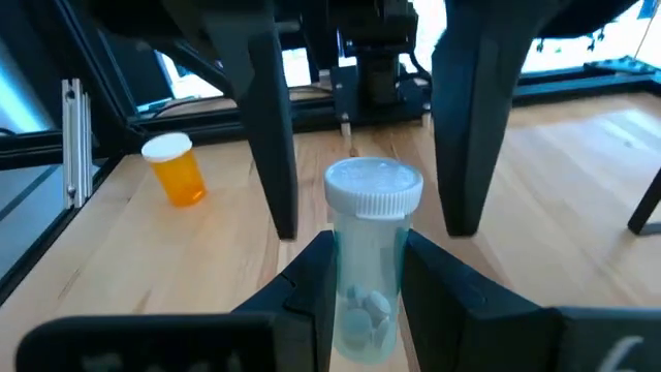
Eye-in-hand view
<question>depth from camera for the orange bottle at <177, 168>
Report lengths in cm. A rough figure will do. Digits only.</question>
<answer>32</answer>
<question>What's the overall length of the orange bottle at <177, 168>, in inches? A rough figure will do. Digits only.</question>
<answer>3</answer>
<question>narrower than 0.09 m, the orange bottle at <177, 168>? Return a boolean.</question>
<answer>True</answer>
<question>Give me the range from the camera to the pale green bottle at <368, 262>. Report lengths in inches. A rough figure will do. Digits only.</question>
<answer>4</answer>
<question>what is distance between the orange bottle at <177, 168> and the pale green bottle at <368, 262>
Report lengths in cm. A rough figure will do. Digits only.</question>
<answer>28</answer>
